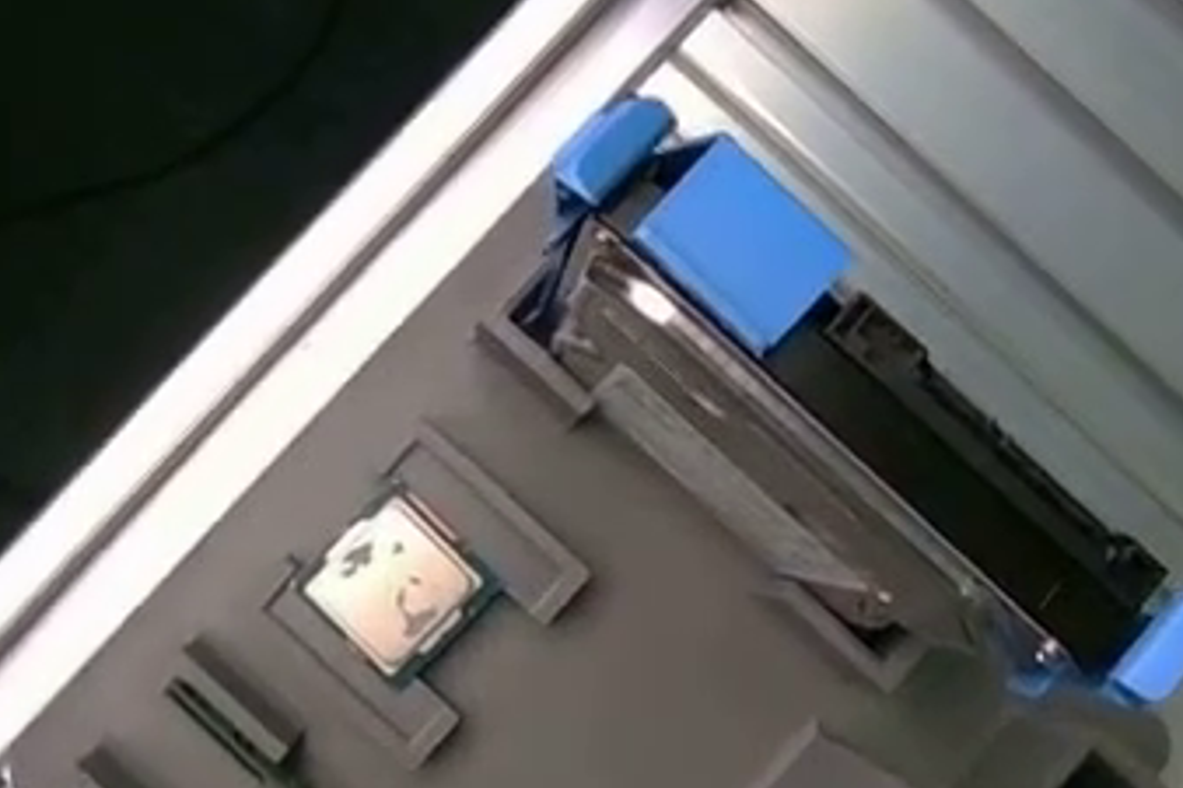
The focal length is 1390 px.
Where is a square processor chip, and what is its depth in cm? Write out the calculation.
Pixel: (393, 586)
Endpoints: (346, 534), (447, 641)
Span in the image = sqrt((447 - 346)^2 + (641 - 534)^2) = 147 px
Physical span: about 3.5 cm
Distance from the camera = focal length * physical span / span in the image = 1390 * 3.5 / 147 = 33.1 cm
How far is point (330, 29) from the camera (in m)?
1.144
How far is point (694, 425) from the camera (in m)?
0.246
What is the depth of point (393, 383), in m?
0.346
